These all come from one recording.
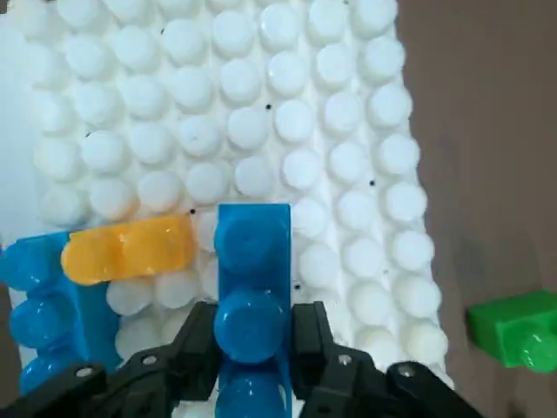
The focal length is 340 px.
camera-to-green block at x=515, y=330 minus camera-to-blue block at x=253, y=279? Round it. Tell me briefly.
by 9 cm
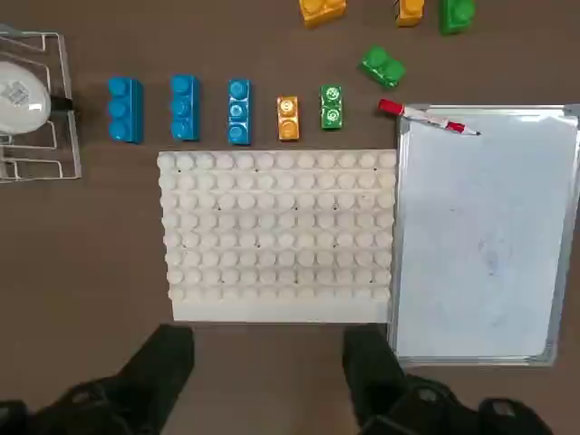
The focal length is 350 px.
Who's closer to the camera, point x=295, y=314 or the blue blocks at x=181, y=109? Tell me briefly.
Going with the blue blocks at x=181, y=109.
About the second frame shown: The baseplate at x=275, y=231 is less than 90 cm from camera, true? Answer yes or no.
yes
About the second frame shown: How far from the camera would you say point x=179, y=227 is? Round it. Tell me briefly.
Roughly 57 cm from the viewpoint.
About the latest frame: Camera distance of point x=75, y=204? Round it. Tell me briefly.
Somewhere near 60 cm.
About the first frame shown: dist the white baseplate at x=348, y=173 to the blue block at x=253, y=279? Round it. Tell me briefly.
About 12 cm, straight-line.
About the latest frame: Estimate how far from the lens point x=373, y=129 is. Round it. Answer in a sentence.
It's 57 cm away.
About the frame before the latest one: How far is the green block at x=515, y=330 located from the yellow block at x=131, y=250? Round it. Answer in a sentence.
They're about 24 cm apart.
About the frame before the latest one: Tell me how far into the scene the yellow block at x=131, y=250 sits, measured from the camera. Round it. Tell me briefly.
Depth: 18 cm.
